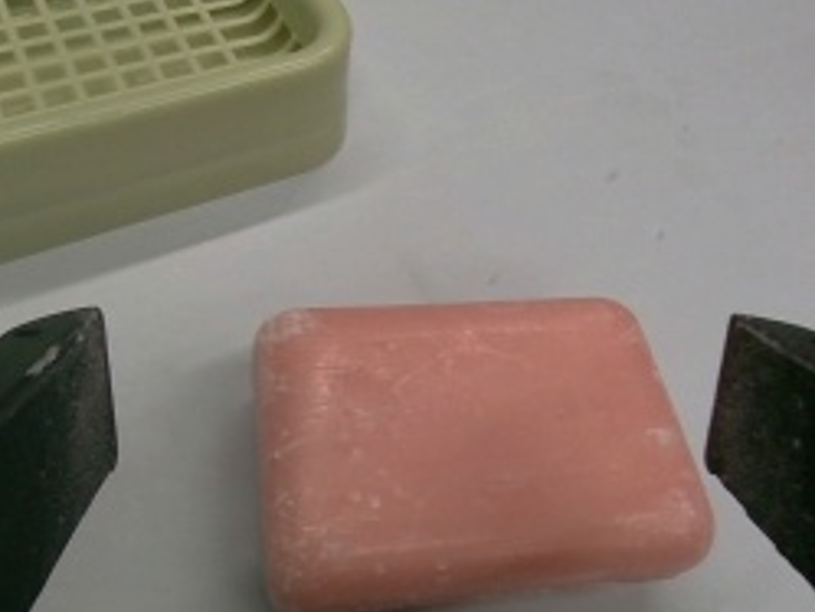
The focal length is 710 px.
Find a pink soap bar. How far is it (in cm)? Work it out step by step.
Pixel: (482, 469)
Edge pixels: (264, 465), (682, 440)
Apparent size = √((682 − 264)² + (465 − 440)²) = 419 px
Actual size ≈ 7.3 cm
Distance from the camera = focal length × actual size / apparent size = 710 × 7.3 / 419 = 12.4 cm
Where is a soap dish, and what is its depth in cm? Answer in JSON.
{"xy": [63, 73], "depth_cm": 17.9}
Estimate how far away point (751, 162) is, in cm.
21.0
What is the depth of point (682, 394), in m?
0.16
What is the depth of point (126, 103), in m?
0.15
